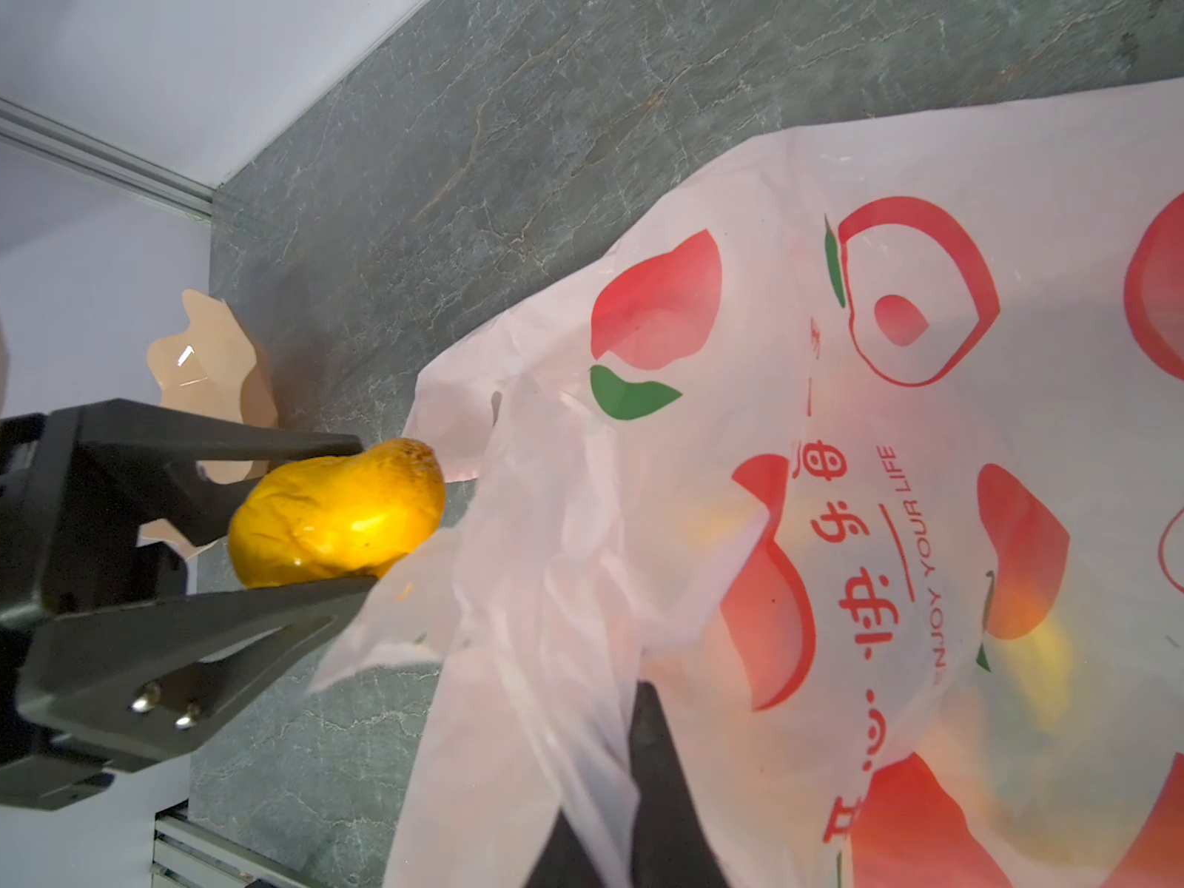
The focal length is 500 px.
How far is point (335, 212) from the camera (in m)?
0.485
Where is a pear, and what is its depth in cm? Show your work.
Position in the image: (337, 510)
Edge pixels: (323, 457), (350, 575)
Span in the image = sqrt((350 - 323)^2 + (575 - 457)^2) = 121 px
Physical span ≈ 3.9 cm
Depth = focal length * physical span / span in the image = 500 * 3.9 / 121 = 16.1 cm
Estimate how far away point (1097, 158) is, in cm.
19.2
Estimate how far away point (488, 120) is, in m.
0.385
